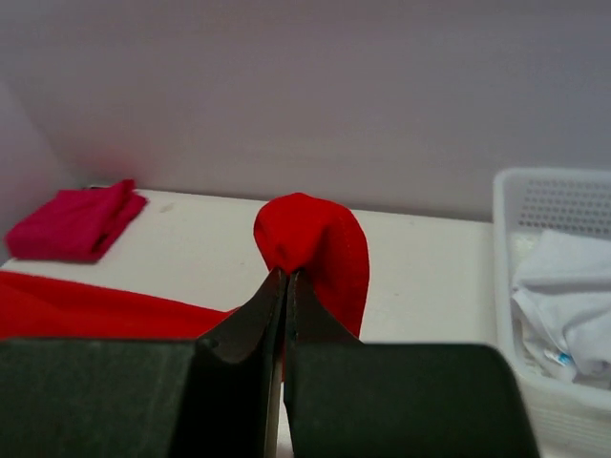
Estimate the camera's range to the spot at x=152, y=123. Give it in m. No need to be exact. 0.72 metres
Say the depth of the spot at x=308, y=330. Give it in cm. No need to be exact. 8 centimetres
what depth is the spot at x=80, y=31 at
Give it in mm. 620 millimetres
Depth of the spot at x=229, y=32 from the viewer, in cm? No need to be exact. 55 centimetres
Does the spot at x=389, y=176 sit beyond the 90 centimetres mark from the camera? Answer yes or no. no
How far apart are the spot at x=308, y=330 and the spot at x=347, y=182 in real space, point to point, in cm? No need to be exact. 61 centimetres
